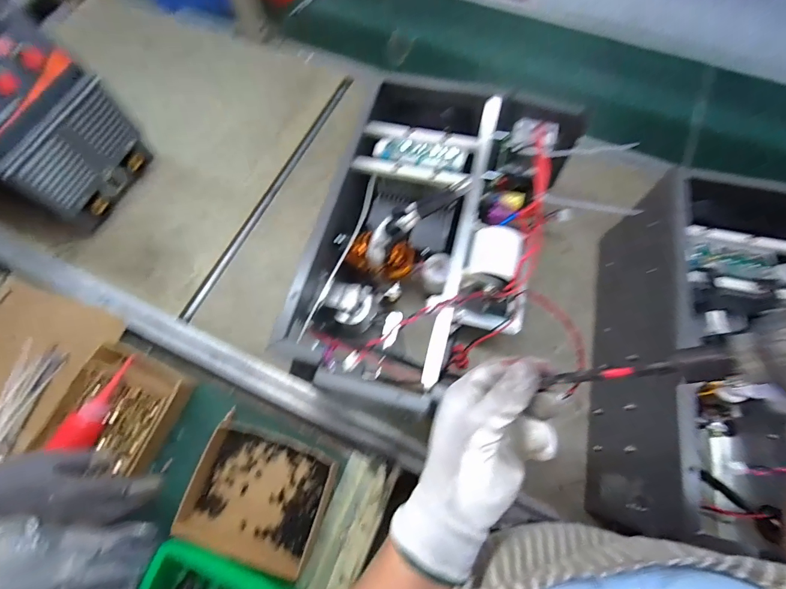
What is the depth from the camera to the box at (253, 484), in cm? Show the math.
Edges: (281, 435), (231, 559)
Real span across the view ≈ 17.2 cm
Span in the image = √((281 - 231)² + (559 - 435)²) = 134 px
Focal length ≈ 380 px
Depth = focal length × real span / span in the image = 380 × 17.2 / 134 = 48.8 cm
